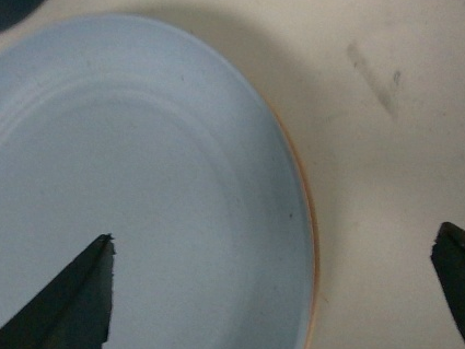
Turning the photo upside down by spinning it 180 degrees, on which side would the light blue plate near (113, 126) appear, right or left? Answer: right
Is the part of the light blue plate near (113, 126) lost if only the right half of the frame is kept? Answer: yes
